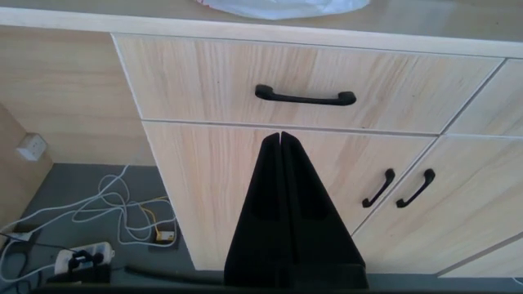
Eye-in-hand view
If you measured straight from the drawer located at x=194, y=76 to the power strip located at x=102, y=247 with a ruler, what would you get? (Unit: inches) 38.6 inches
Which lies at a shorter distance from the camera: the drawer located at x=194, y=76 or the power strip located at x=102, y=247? the drawer
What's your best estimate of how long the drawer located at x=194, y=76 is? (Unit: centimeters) 38.9 centimeters
